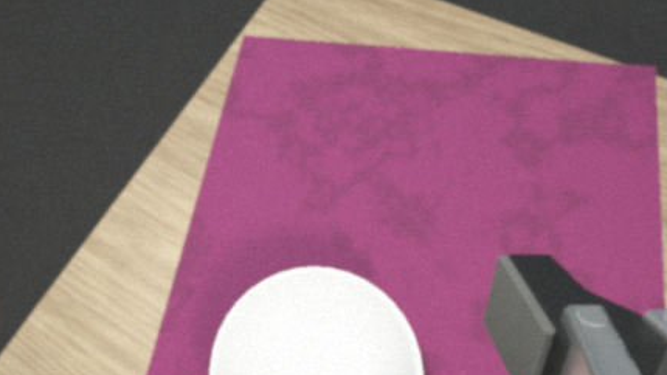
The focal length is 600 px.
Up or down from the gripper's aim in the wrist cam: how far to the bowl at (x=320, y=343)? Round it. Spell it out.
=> seven inches down
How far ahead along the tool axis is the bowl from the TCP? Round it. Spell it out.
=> seven inches
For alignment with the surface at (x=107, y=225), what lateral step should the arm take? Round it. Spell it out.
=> four inches left
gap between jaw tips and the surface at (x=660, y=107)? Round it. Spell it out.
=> fifteen inches
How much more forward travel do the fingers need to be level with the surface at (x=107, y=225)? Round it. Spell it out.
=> ten inches
